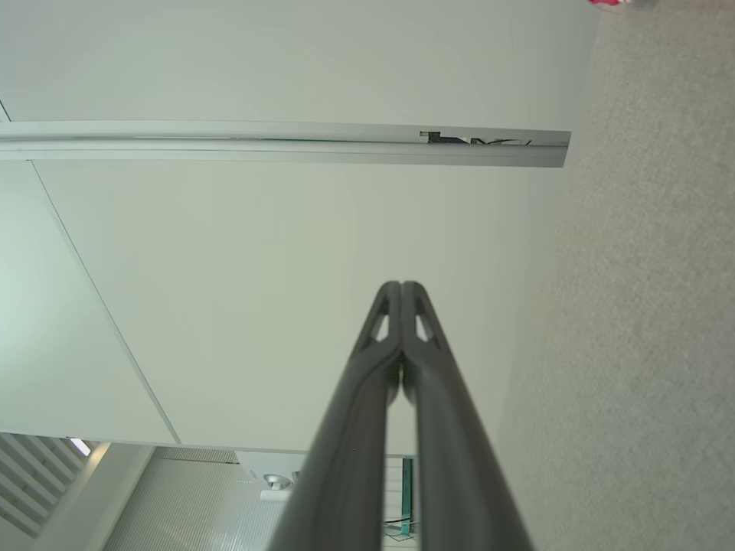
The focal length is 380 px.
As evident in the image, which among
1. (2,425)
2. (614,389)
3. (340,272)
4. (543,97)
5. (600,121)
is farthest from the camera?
(2,425)

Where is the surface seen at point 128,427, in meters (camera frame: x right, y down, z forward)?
(-0.786, 0.501, 1.308)

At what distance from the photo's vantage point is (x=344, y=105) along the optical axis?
0.627 meters

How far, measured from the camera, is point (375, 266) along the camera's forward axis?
2.675 ft

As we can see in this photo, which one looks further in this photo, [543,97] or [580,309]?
[543,97]

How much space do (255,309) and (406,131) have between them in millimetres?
554

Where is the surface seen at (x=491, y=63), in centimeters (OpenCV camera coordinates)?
(19.2, -33.2, 56.2)

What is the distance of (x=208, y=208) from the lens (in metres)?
0.787

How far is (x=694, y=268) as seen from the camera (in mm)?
168

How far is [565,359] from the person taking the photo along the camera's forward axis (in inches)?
12.51

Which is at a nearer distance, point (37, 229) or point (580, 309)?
point (580, 309)

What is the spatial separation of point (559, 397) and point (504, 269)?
482 millimetres

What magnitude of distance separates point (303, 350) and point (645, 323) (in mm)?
880

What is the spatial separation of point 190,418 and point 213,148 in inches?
35.58

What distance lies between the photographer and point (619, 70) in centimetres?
24.6

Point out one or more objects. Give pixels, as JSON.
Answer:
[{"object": "garment", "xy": [608, 1]}]

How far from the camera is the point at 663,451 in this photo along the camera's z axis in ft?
0.614

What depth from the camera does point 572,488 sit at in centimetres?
29.9
